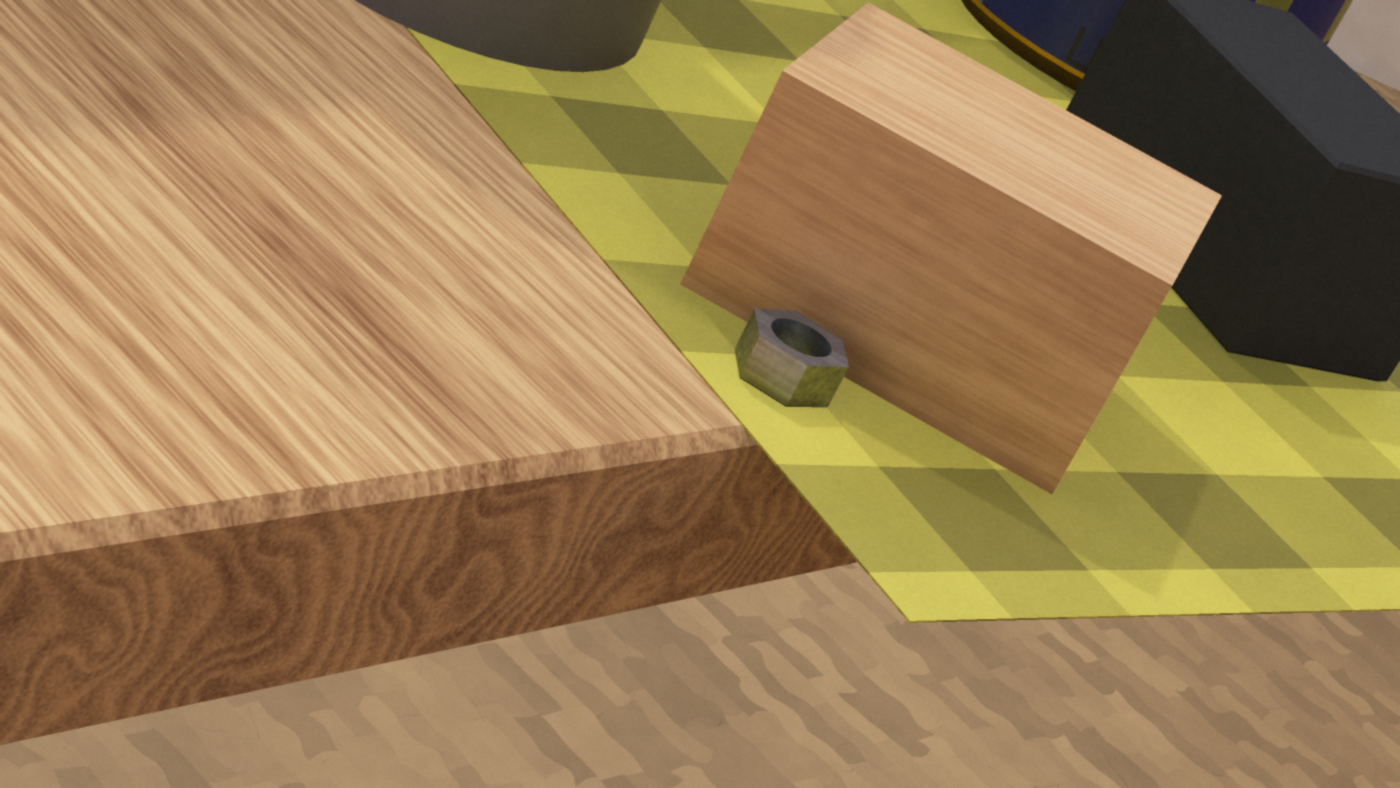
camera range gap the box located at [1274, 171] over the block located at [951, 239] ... 73 millimeters.
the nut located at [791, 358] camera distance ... 359 millimeters.
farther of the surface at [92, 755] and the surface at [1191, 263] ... The surface at [92, 755].
